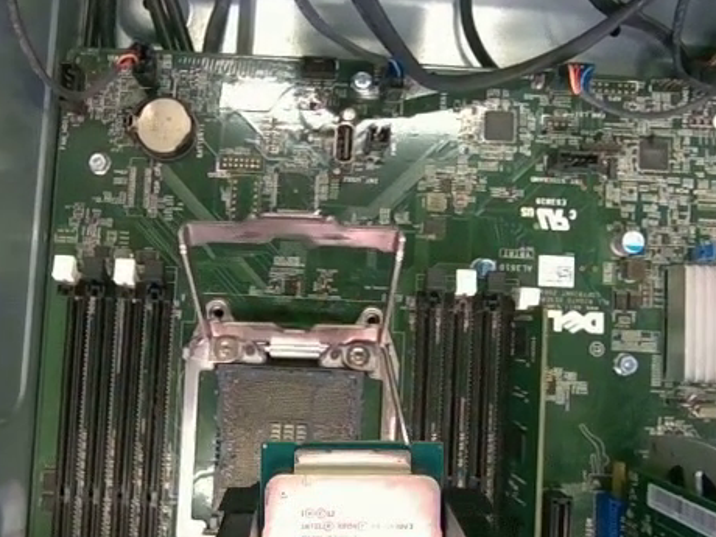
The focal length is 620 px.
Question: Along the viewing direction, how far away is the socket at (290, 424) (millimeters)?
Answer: 216 millimeters

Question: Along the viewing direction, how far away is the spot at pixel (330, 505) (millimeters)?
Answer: 140 millimeters

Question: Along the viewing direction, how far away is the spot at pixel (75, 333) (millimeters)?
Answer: 214 millimeters

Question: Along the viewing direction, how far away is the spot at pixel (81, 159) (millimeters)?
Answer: 222 millimeters

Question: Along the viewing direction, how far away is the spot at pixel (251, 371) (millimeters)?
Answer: 216 millimeters

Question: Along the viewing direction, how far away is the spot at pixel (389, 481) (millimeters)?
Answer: 143 millimeters

